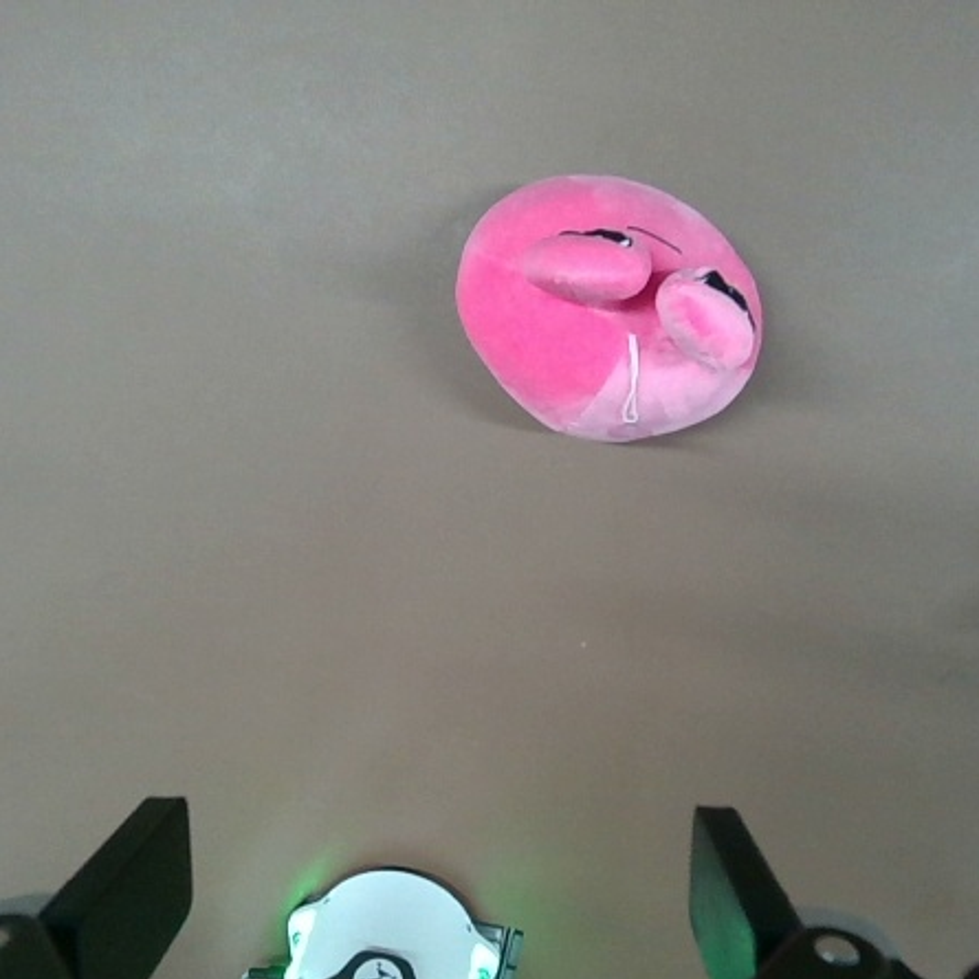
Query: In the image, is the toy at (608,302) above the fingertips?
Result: yes
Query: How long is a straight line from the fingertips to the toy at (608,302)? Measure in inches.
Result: about 12.7 inches
